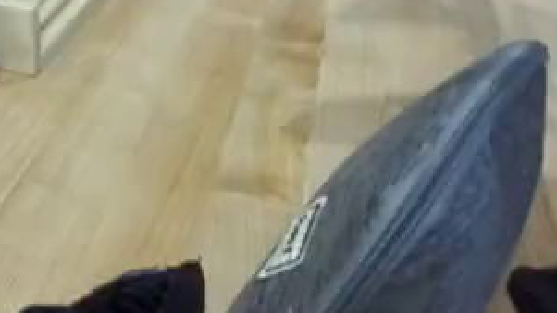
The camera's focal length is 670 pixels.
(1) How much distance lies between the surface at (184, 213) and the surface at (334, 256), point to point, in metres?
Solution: 0.130 metres
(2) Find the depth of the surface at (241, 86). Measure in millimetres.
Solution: 429 millimetres
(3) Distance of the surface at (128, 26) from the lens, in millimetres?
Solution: 462 millimetres
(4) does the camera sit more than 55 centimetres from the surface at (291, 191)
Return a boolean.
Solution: false
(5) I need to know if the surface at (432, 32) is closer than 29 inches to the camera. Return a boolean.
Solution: true
